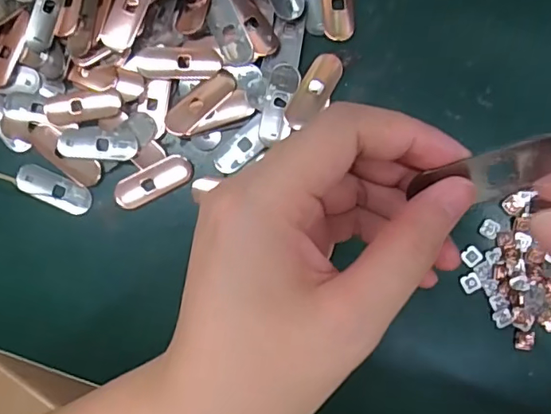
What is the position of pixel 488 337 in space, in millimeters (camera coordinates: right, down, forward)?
(125, 77, 302)

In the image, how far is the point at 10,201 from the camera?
32.0 cm

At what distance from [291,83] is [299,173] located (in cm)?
18.0

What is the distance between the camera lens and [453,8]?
1.025 ft

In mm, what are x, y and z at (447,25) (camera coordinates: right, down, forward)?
(103, -110, 309)

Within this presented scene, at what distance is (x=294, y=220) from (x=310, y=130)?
26 mm

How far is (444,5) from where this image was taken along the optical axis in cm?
31.2

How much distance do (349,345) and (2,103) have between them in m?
0.28

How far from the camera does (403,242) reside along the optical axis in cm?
15.0

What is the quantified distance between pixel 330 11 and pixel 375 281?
21.5 cm

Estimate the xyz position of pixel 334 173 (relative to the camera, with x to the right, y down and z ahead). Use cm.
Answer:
(1.6, -1.0, 14.4)

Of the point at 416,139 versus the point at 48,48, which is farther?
the point at 48,48

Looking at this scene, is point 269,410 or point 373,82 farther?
point 373,82

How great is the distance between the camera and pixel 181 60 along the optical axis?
310 millimetres

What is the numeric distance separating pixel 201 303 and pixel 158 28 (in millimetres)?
216

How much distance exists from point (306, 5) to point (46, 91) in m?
0.17

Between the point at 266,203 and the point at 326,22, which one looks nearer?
the point at 266,203

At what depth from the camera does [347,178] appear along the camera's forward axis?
6.92 inches

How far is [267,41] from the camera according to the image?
12.27 inches

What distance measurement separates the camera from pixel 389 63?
12.21 inches

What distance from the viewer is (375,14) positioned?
308 millimetres
